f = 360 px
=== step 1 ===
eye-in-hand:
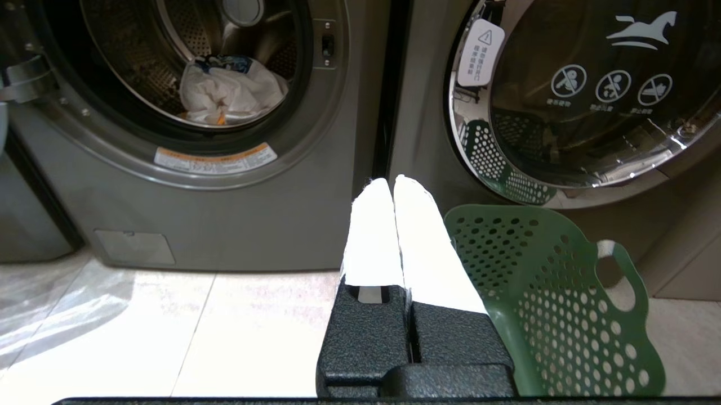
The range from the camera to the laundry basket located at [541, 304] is 30.5 inches.
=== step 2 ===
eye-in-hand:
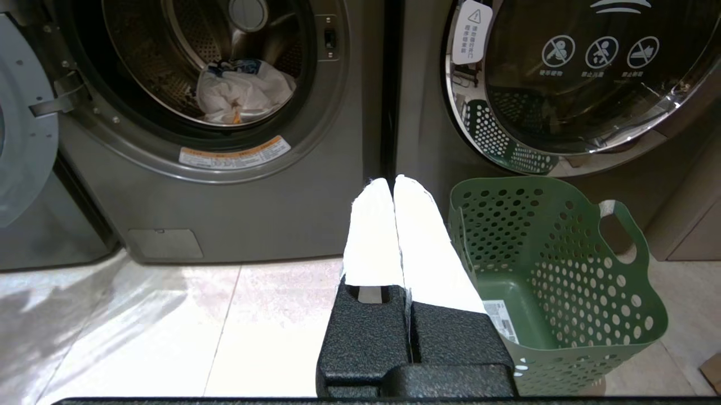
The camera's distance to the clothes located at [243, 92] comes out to 34.0 inches.
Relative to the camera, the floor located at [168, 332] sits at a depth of 33.0 inches.
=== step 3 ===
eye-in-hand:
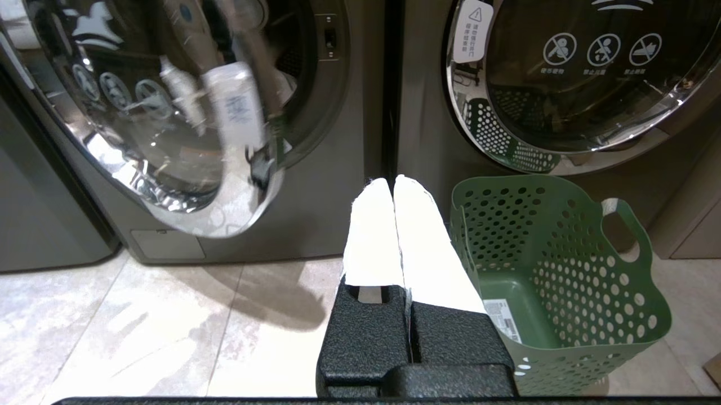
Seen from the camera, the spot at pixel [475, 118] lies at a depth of 27.0 inches.
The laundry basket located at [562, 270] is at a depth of 30.5 inches.
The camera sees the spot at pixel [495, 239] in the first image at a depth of 30.1 inches.
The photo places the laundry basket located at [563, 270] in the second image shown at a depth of 30.1 inches.
